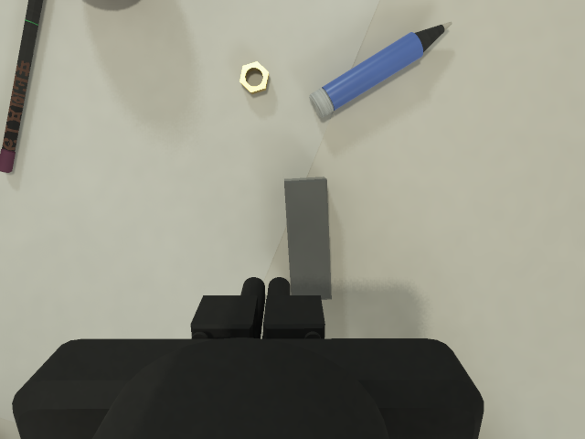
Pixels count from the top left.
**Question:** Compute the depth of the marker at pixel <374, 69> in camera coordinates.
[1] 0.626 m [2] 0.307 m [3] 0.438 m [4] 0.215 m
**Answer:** [4] 0.215 m

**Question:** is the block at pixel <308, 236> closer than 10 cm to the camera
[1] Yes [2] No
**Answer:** [2] No

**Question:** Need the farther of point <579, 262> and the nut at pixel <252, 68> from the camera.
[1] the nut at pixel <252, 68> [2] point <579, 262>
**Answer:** [2] point <579, 262>

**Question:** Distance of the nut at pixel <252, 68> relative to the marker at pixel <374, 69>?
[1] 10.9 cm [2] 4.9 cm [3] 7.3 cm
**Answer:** [3] 7.3 cm

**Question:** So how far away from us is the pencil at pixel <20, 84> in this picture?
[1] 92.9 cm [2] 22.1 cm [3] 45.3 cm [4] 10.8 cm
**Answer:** [2] 22.1 cm

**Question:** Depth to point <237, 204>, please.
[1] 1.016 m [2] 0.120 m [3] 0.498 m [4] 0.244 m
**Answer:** [4] 0.244 m

